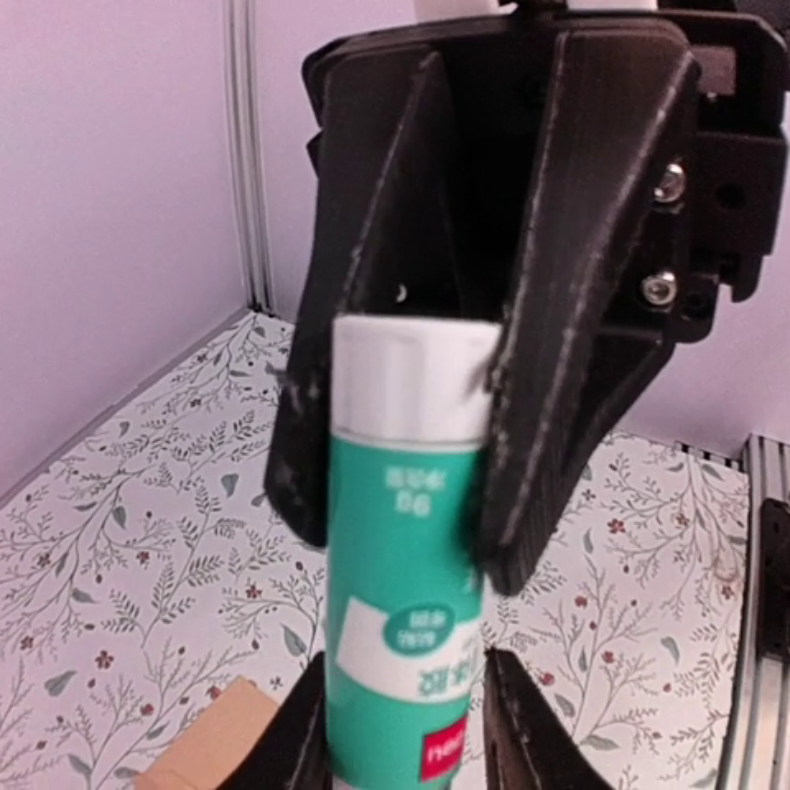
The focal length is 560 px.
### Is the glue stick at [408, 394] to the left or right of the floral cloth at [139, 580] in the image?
right

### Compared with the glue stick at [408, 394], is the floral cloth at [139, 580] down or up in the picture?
down

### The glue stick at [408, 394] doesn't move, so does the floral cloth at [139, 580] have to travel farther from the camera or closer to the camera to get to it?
closer

